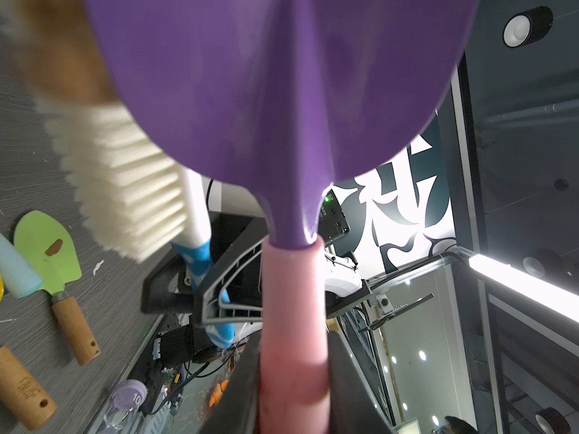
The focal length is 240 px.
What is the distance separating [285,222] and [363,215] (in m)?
0.81

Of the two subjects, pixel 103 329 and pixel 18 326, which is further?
pixel 103 329

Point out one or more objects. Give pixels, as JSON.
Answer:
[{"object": "purple trowel", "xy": [275, 94]}, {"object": "brush", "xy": [125, 179]}]

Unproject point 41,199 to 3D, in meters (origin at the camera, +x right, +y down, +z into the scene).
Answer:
(-0.340, -0.023, 0.334)

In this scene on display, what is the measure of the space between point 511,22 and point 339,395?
226.3cm

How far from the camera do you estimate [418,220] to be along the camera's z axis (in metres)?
0.88

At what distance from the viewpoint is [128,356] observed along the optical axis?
1.361 feet

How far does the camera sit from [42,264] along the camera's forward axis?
0.31 metres

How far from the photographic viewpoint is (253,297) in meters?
0.17

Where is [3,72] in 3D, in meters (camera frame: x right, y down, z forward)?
(-0.393, -0.186, 0.329)

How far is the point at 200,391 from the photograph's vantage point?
0.61 meters

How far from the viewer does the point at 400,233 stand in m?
0.88

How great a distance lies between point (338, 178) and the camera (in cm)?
7.3

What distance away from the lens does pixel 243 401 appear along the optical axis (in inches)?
2.49

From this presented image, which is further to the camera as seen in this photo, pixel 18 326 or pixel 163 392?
pixel 163 392

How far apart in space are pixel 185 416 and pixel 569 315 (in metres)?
0.89

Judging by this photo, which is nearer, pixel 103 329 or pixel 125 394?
pixel 125 394

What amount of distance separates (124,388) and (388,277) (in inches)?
31.17
